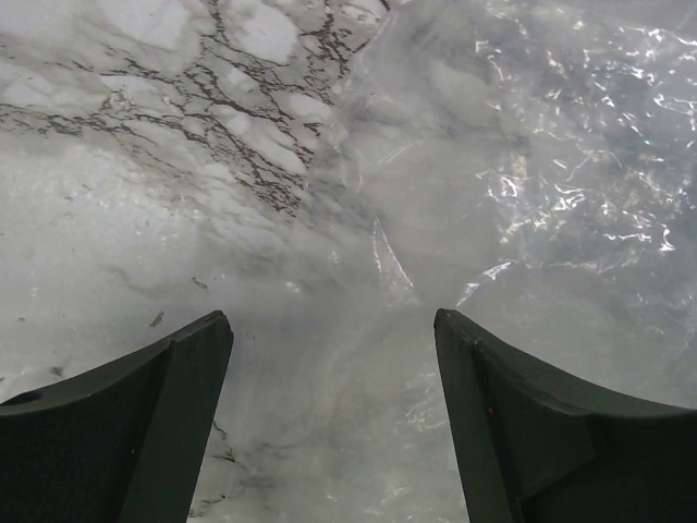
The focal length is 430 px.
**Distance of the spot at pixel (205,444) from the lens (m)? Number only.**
0.120

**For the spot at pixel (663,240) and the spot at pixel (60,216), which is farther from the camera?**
spot at pixel (663,240)

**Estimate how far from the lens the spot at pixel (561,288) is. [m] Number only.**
0.225

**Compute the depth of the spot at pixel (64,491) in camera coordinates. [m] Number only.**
0.065

